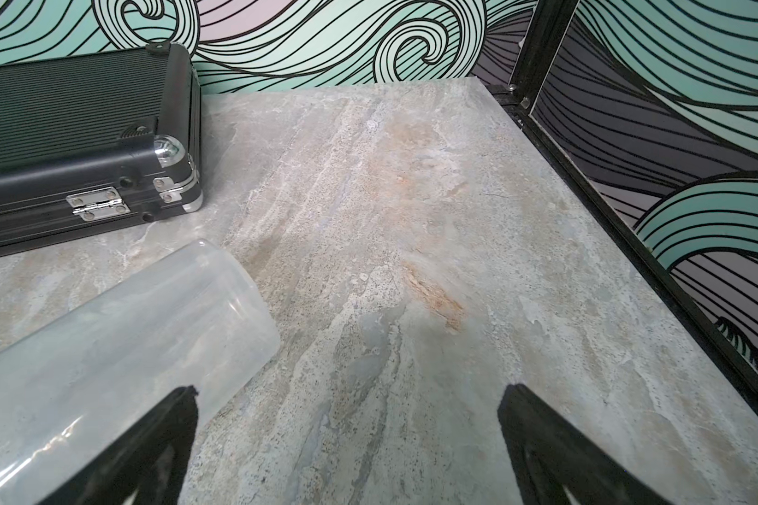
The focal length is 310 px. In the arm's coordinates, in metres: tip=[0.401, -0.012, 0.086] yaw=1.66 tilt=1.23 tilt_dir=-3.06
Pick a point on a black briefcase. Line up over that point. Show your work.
Black briefcase: at (44, 152)
Spot straight below the gripper: (341, 460)
Error right in the image ≈ -0.211 m
Error up in the image ≈ 0.153 m
Image right, in the arm's axes = (cos(yaw), sin(yaw)) = (cos(1.66), sin(1.66)) = (-0.089, 0.996)
Image up, in the arm's axes = (-sin(yaw), cos(yaw)) = (-0.996, -0.089)
Move = error right · image right + error up · image up = -0.211 · (-0.089, 0.996) + 0.153 · (-0.996, -0.089) = (-0.134, -0.224) m
New position = tip + move = (0.401, -0.012) + (-0.134, -0.224) = (0.267, -0.236) m
Distance to move = √((-0.134)² + (-0.224)²) = 0.261 m
Lined up already (within 0.02 m)? 0.261 ≥ 0.02, so no
